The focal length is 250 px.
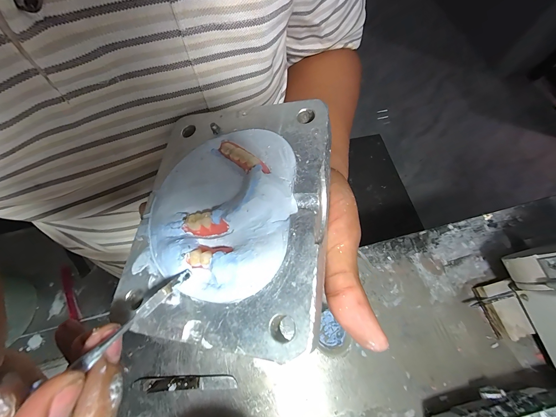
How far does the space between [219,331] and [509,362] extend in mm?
539

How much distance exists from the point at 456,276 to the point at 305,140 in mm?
478

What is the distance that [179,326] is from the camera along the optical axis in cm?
11.9

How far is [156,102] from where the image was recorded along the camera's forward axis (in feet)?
0.579

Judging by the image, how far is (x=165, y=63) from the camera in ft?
0.534

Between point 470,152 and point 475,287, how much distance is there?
5.037 ft

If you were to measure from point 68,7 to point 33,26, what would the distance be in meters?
0.019

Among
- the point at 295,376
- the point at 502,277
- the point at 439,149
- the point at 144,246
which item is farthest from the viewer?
the point at 439,149

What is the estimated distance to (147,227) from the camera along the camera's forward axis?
149 millimetres

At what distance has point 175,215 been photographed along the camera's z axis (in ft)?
0.477

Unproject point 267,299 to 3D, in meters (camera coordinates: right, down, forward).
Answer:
(-0.005, 0.042, 0.112)

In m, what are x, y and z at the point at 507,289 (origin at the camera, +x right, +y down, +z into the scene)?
(0.393, 0.138, 0.423)

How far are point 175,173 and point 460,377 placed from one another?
1.716 feet

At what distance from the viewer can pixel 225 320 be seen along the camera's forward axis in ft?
0.374

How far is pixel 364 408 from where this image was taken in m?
0.381

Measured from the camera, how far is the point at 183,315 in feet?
0.397

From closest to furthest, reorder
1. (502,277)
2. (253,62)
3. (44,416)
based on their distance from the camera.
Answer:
(44,416) < (253,62) < (502,277)

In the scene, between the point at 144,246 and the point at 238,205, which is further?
the point at 144,246

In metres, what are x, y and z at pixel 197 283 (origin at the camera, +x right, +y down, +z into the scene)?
(-0.041, 0.039, 0.127)

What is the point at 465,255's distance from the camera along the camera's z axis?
47.3 centimetres

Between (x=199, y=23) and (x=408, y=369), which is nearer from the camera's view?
(x=199, y=23)

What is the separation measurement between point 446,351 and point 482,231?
0.243 meters

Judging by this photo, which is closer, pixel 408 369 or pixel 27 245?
pixel 408 369
